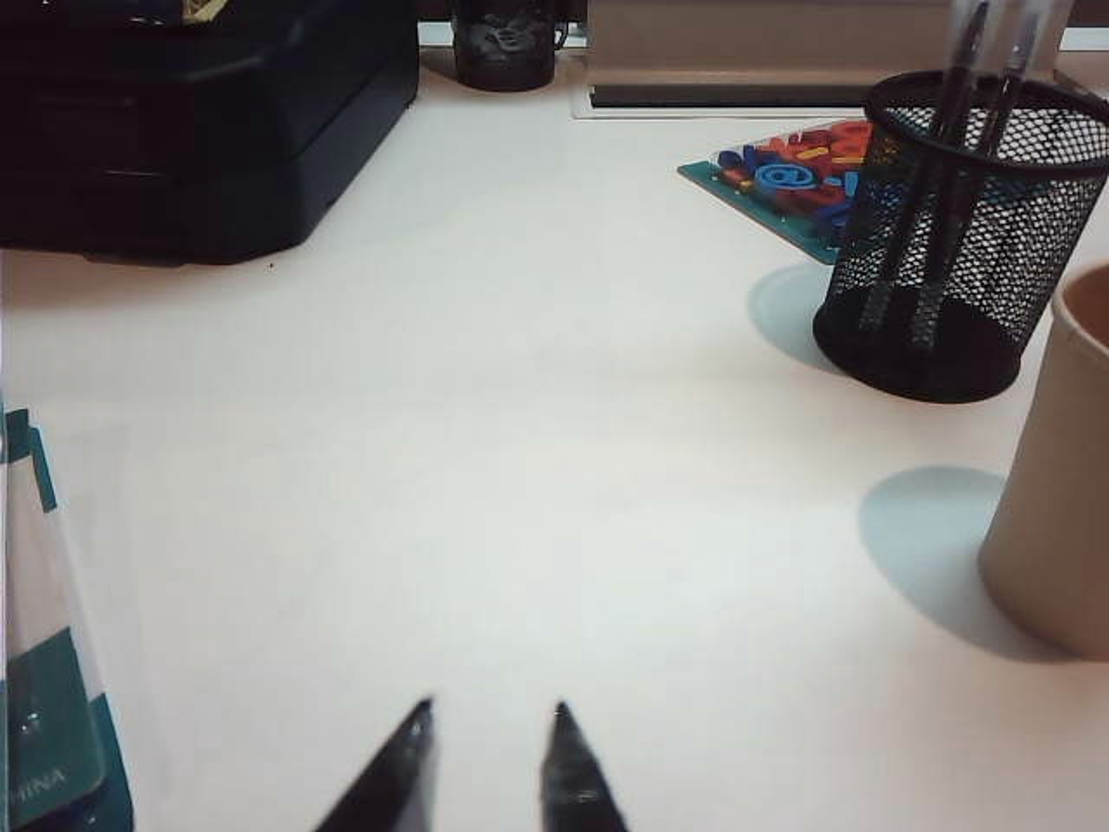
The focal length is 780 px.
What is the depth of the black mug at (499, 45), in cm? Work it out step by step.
Real size ≈ 8.1 cm
Edge pixels: (454, 45), (562, 45)
Size in the image = 562 − 454 = 108 px
Depth = focal length × real size / size in the image = 780 × 8.1 / 108 = 58.5 cm
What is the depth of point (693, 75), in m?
0.604
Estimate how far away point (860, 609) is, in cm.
23.4
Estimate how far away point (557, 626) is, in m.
0.228
